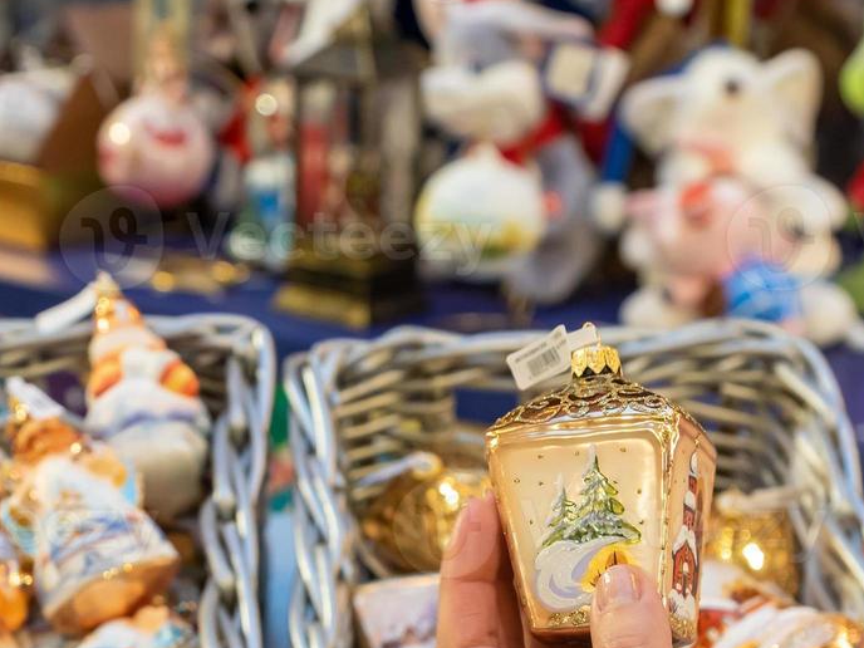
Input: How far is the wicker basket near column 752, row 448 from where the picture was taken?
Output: 46.0 in
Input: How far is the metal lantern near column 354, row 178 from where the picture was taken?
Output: 72.7 in
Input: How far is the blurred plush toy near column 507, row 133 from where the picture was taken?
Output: 71.2 in
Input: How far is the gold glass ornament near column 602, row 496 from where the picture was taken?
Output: 35.4 in
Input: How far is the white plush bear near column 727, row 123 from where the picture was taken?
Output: 67.9 in
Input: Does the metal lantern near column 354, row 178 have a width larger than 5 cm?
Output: Yep
